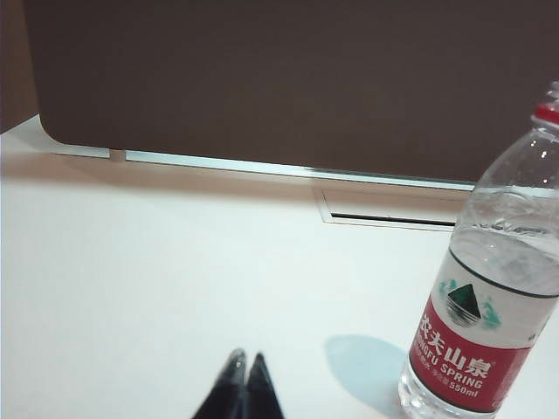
Give the depth of point (433, 337) relative to the camera. I need it in m. Answer: 0.247 m
Any idea how far point (228, 178) is from point (204, 193)? I need it in m. Answer: 0.069 m
Which is more close to camera, point (228, 178) or point (194, 379)? Answer: point (194, 379)
Is point (204, 193) farther from the camera than point (353, 257)? Answer: yep
Point (434, 18) closer than point (265, 151)? Answer: yep
